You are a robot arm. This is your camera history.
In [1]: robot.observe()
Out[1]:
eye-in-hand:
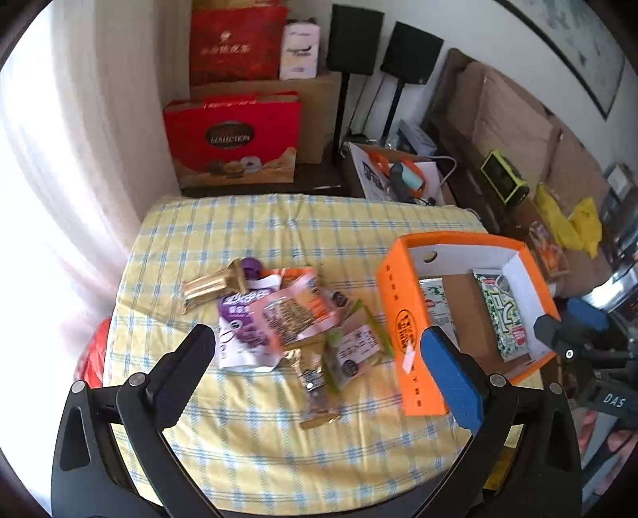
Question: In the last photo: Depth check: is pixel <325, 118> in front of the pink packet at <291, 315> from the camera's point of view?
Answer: no

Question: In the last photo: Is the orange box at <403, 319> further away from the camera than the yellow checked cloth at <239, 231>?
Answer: no

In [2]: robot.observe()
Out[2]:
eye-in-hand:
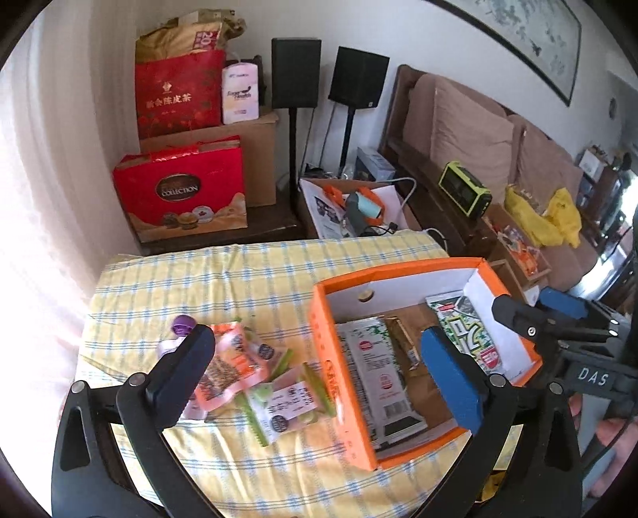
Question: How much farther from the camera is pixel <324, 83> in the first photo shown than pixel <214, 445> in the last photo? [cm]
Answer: 33.6 centimetres

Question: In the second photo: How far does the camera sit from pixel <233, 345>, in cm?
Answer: about 21.9 centimetres

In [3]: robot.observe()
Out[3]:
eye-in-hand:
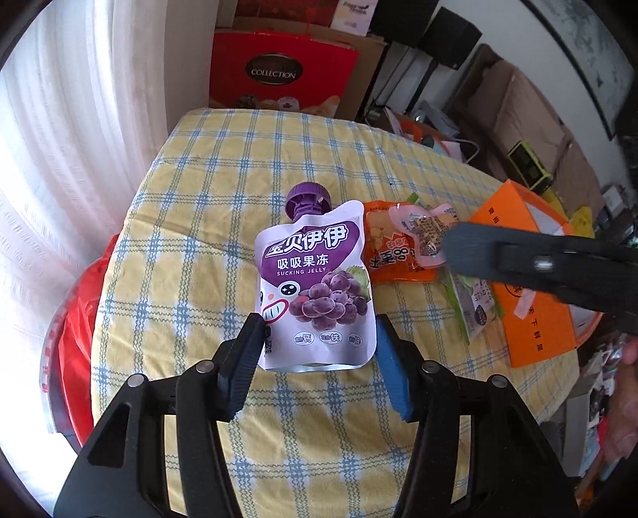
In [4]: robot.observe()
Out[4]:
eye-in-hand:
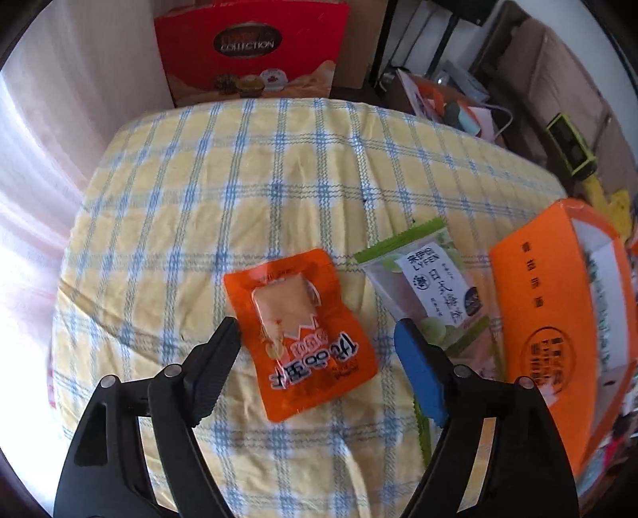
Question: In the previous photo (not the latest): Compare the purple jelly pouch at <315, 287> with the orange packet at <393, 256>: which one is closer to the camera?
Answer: the purple jelly pouch

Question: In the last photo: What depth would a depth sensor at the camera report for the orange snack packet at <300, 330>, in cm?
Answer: about 11.2 centimetres

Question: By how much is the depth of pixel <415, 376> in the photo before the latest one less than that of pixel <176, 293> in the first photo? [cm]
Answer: 18.0 centimetres

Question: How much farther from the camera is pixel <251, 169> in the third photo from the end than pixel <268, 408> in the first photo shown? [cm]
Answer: 42.5 centimetres

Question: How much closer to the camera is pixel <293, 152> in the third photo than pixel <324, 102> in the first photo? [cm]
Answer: 32.7 centimetres

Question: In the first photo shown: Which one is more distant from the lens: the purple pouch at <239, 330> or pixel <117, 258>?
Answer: pixel <117, 258>

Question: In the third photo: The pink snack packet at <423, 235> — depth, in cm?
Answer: about 17.8 centimetres

